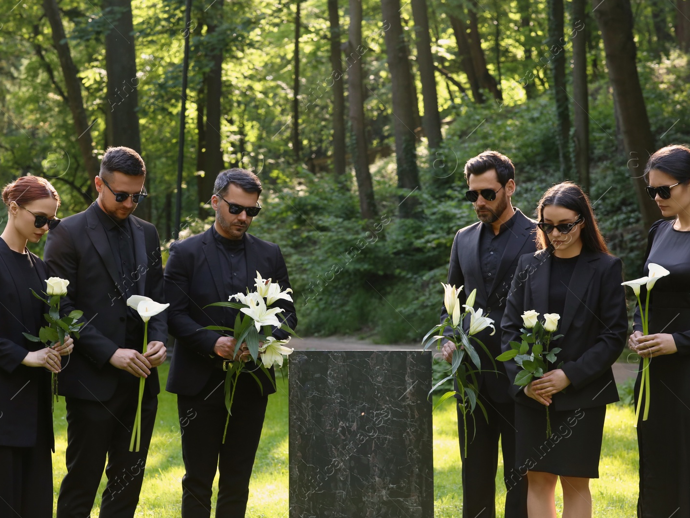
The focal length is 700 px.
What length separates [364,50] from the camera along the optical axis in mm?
16032

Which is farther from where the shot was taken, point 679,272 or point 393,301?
point 393,301

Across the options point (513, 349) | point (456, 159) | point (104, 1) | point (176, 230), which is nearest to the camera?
point (513, 349)

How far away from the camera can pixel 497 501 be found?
600cm

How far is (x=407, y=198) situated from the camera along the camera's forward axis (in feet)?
53.5

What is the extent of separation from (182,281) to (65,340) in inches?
33.8

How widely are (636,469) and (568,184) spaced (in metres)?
4.01

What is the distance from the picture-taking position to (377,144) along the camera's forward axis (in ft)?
111

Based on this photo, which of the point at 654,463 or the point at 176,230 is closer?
the point at 654,463

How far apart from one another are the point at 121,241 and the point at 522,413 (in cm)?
267

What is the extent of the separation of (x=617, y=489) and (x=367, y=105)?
25430 mm

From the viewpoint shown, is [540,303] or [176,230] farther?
[176,230]

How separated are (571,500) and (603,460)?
3.61m

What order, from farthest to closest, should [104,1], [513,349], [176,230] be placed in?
[104,1]
[176,230]
[513,349]

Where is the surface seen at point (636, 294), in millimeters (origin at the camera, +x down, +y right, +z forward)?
(200, 1650, 3965)

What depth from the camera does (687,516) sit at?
395 centimetres

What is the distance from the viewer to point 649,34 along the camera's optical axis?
2532 cm

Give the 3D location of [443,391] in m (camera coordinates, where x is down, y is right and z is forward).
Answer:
(1.97, 1.46, 10.42)

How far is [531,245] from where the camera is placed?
4.45 m

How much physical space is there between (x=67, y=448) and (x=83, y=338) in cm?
66

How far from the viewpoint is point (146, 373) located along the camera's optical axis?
4128 millimetres

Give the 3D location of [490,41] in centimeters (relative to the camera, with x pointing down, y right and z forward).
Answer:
(-850, 568, 2738)

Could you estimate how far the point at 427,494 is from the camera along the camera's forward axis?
4083 millimetres
